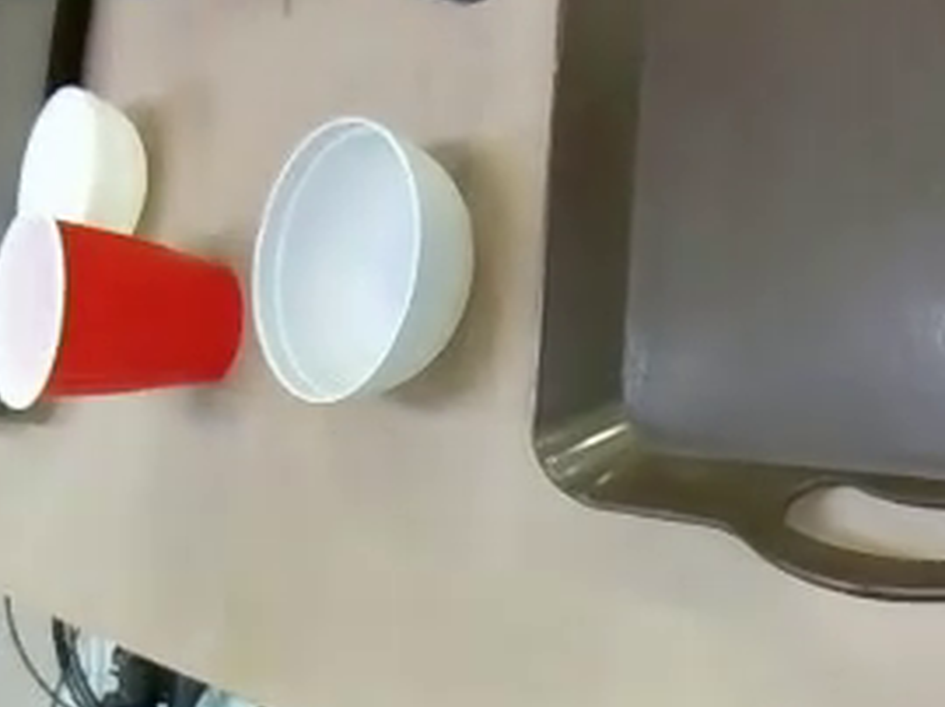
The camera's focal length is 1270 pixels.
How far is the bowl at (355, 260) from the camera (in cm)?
52.5
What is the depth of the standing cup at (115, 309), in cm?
61.5
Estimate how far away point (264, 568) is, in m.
0.616
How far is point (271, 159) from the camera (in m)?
0.612
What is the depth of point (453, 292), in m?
0.474
